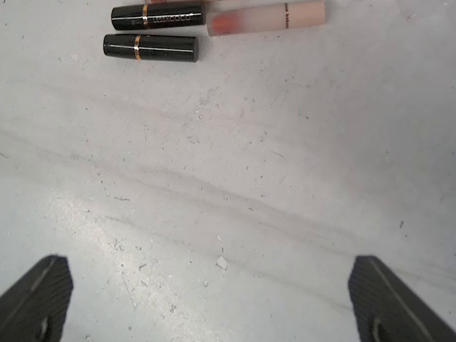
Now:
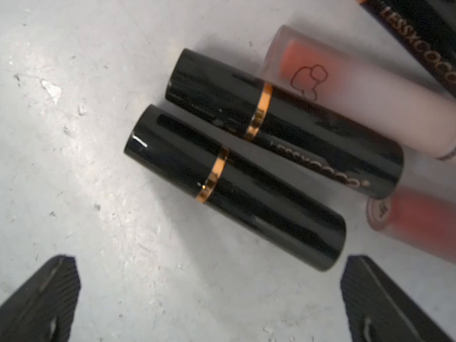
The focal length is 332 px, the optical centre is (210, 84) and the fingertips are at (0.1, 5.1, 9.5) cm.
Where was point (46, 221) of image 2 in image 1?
[84, 113]
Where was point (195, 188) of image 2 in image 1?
[134, 55]
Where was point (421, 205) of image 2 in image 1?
[220, 19]
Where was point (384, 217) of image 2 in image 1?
[211, 30]
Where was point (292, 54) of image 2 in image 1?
out of view
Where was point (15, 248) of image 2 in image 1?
[73, 134]
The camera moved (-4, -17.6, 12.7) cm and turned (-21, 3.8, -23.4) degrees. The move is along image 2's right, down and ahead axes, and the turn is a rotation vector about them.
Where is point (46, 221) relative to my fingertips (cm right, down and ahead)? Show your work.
In image 1: (84, 113)
Lens distortion: small
Corrected for the turn = (84, 113) rotated by (21, -3.8, 23.4) degrees = (74, -73)
Parallax in y = -73 - 221 = -294 px
Pixels from centre = -73 - 84 = -157 px
Depth = (focal length * move down - pixels from centre * move ahead) / parallax = (332 * (-17.6) - (-157) * 12.7) / (-294) = (-5843.2 - (-1993.9)) / (-294) = -3849.3 / (-294) = 13.1 cm
Right of the camera ≈ -6.5 cm
Down from the camera ≈ 5.0 cm
Offset = (right, down, depth) - fingertips = (-6.5, 5.0, 13.1) - (0.1, 5.1, 9.5) = (-6.6, -0.1, 3.6) cm
Between the fingers? no
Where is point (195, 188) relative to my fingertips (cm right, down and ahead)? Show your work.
In image 1: (134, 55)
Lens distortion: small
Corrected for the turn = (134, 55) rotated by (21, -3.8, 23.4) degrees = (147, -115)
Parallax in y = -115 - 188 = -303 px
Pixels from centre = -115 - 84 = -199 px
Depth = (focal length * move down - pixels from centre * move ahead) / parallax = (332 * (-17.6) - (-199) * 12.7) / (-303) = (-5843.2 - (-2527.3)) / (-303) = -3315.9 / (-303) = 10.9 cm
Right of the camera ≈ -0.5 cm
Down from the camera ≈ 3.2 cm
Offset = (right, down, depth) - fingertips = (-0.5, 3.2, 10.9) - (0.1, 5.1, 9.5) = (-0.6, -1.9, 1.4) cm
Between the fingers? no
